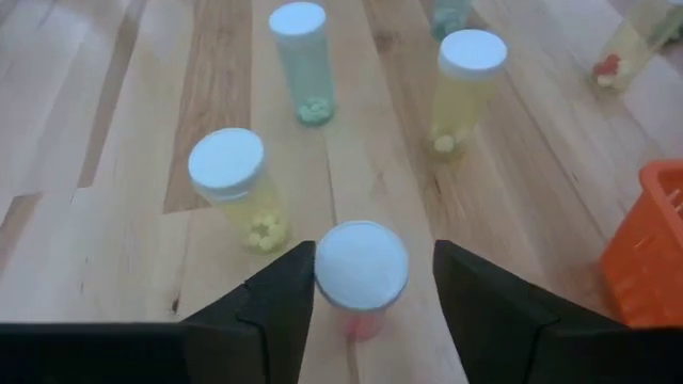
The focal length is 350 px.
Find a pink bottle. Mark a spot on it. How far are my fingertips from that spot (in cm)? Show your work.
Where the fingertips would meet: pixel (375, 252), depth: about 10.9 cm
Pink bottle: pixel (361, 276), depth: about 9.3 cm
Forward = object depth - fingertip depth = 9.3 - 10.9 = -1.6 cm
Right of the fingertips: about -0.5 cm
Down from the fingertips: about 0.4 cm
Total distance = sqrt(forward^2 + right^2 + down^2) = sqrt((-1.6)^2 + (-0.5)^2 + 0.4^2) = 1.7 cm
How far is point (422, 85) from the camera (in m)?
0.218
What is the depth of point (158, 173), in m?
0.194
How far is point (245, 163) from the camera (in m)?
0.116
